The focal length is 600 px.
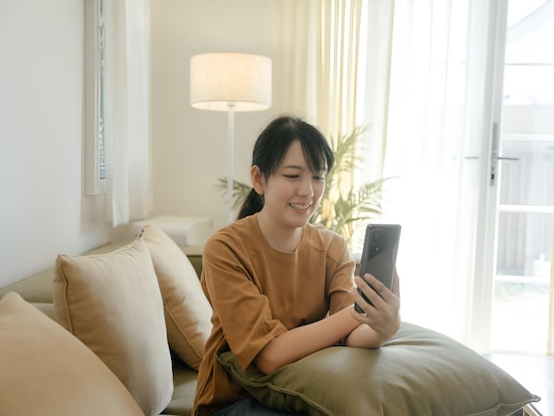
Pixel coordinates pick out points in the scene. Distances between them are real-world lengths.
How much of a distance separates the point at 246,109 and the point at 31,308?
2231mm

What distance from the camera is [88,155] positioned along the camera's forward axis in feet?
8.05

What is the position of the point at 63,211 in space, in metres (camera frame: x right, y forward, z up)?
(-0.81, 2.27, -0.01)

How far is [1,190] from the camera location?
5.72 ft

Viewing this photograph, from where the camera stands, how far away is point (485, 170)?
3292mm

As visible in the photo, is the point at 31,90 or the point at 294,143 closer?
the point at 294,143

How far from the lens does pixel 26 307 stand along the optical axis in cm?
103

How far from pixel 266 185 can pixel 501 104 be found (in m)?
2.42

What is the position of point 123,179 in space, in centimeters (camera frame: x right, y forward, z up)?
(-70, 273, 13)

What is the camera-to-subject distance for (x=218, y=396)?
1.19m

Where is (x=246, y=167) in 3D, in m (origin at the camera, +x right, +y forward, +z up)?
(-0.19, 3.58, 0.24)

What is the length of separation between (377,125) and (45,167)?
1916 mm

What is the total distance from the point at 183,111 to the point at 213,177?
0.43 metres

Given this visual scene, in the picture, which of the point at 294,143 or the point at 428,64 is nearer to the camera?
the point at 294,143

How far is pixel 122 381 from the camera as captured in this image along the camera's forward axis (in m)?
1.29

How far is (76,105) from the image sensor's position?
2343mm

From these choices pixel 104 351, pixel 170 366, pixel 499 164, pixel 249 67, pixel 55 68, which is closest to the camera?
pixel 104 351

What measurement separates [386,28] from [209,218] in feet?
4.76

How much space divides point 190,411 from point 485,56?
257 centimetres

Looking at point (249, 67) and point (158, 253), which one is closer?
point (158, 253)

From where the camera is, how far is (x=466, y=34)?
326cm

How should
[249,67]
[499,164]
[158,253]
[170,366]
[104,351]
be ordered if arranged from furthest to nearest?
[499,164]
[249,67]
[158,253]
[170,366]
[104,351]

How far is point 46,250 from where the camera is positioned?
2121 mm
